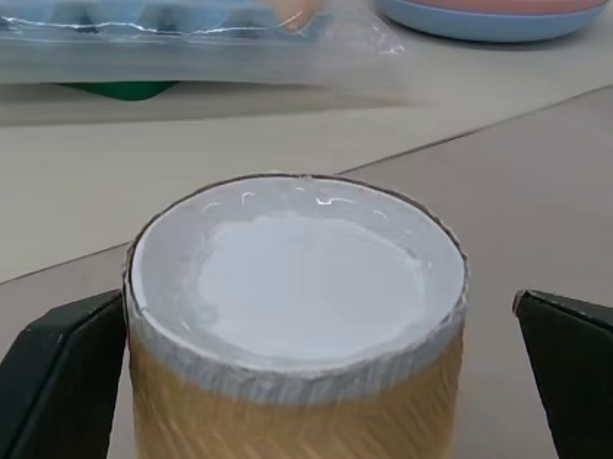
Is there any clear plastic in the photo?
Yes, there is clear plastic near the top left.
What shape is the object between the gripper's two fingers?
Round, like a cylinder
6in — is the spot at (297, 429) closer than that to the camera?
Yep.
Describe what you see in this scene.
A cylinder with a white top and tan sides stands between two dark gripper fingers. Behind it, clear plastic covers something light blue with bumps, and part of a pink and blue item shows at the top right. The surface underneath is pale, with a slanting line separating a cream area from a greyer one.
How far do you reckon the spot at (54, 230) is from the spot at (297, 429)? Tell me briefly.
Somewhere around 7.8in.
How far away from the viewer does the spot at (164, 26) sit? Tell me briefly.
12.4in or so.
What distance separates the tray at (111, 3) from the camera? Tell me briefly.
The depth is 12.2in.
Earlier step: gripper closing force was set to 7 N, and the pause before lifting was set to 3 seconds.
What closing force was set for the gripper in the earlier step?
7 N
